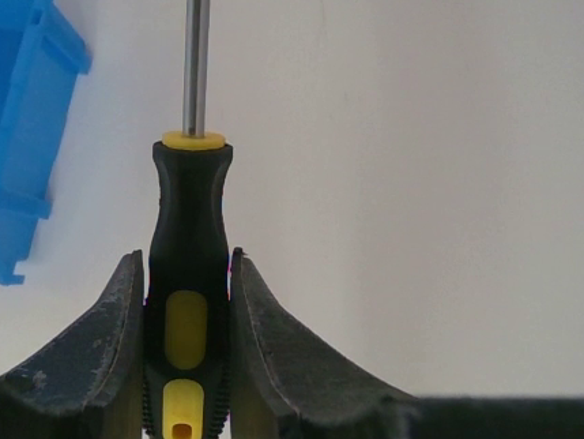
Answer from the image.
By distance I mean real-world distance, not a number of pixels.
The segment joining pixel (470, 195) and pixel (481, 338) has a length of 11 centimeters.
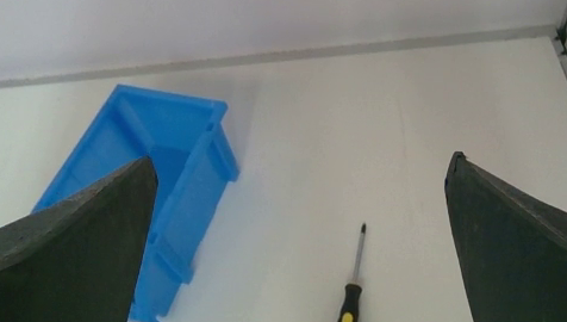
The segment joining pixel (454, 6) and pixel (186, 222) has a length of 46 centimeters.
